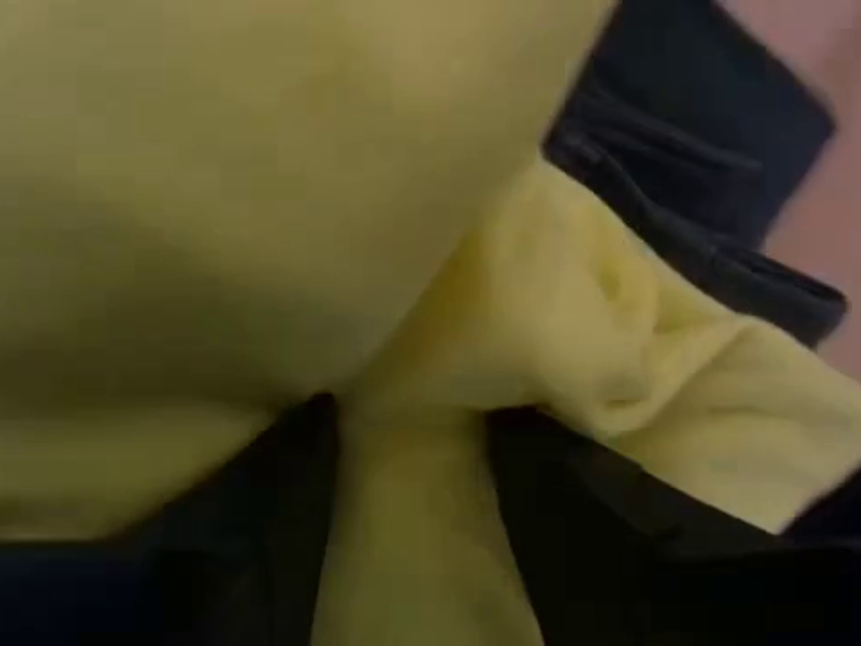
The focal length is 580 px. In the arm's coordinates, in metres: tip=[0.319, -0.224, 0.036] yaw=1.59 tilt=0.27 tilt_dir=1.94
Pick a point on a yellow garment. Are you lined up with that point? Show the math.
Yellow garment: pixel (409, 494)
Where the gripper would land: (422, 430)
Error right in the image ~ -0.005 m
Error up in the image ~ -0.008 m
Image right, in the arm's axes = (cos(yaw), sin(yaw)) = (cos(1.59), sin(1.59)) = (-0.019, 1.000)
Image up, in the arm's axes = (-sin(yaw), cos(yaw)) = (-1.000, -0.019)
Move = error right * image right + error up * image up = -0.005 * (-0.019, 1.000) + (-0.008) * (-1.000, -0.019) = (0.008, -0.005) m
Goal = tip + move = (0.319, -0.224) + (0.008, -0.005) = (0.327, -0.229) m
Distance to move = sqrt(0.008**2 + (-0.005)**2) = 0.009 m
Lined up (within 0.02 m)? 0.009 < 0.02, so yes
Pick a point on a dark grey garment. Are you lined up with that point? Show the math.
Dark grey garment: pixel (723, 270)
Where the gripper would land: (422, 430)
Error right in the image ~ 0.081 m
Error up in the image ~ 0.024 m
Image right, in the arm's axes = (cos(yaw), sin(yaw)) = (cos(1.59), sin(1.59)) = (-0.019, 1.000)
Image up, in the arm's axes = (-sin(yaw), cos(yaw)) = (-1.000, -0.019)
Move = error right * image right + error up * image up = 0.081 * (-0.019, 1.000) + 0.024 * (-1.000, -0.019) = (-0.026, 0.081) m
Goal = tip + move = (0.319, -0.224) + (-0.026, 0.081) = (0.293, -0.143) m
Distance to move = sqrt((-0.026)**2 + 0.081**2) = 0.085 m
Lined up (within 0.02 m)? 0.085 >= 0.02, so no
